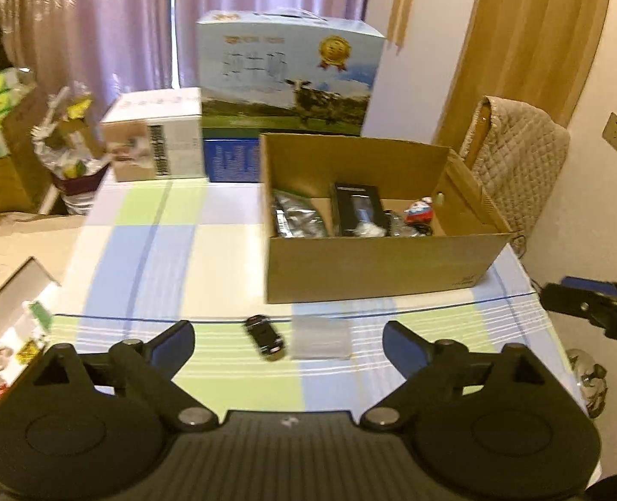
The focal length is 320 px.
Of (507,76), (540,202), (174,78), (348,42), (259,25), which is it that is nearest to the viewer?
(259,25)

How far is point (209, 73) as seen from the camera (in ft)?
1.330

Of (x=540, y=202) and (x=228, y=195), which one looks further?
(x=540, y=202)

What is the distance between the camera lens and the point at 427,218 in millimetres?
508

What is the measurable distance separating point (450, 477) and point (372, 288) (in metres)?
0.381

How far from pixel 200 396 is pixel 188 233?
0.254 meters

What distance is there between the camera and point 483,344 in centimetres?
40.9

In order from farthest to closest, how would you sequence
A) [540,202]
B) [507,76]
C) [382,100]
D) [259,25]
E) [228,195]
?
[382,100], [540,202], [507,76], [228,195], [259,25]

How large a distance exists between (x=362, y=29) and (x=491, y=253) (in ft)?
1.247

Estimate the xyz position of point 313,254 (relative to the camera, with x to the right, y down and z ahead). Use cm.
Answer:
(0.6, 0.5, 34.3)

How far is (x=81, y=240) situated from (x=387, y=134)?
0.988 m

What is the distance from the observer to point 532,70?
0.591 meters

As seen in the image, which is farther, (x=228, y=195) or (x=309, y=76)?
(x=228, y=195)

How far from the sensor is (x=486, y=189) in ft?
2.567

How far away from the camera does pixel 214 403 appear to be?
1.043ft

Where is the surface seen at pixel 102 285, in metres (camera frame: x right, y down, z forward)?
(-0.293, 0.051, 0.386)

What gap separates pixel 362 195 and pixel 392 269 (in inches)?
6.64

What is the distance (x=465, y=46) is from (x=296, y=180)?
0.527 meters

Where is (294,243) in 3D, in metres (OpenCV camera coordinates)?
(-0.015, -0.007, 0.324)

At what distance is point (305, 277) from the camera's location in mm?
374

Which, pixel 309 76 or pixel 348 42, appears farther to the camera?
pixel 309 76

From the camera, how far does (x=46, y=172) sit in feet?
2.932

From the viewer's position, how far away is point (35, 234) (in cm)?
73.3
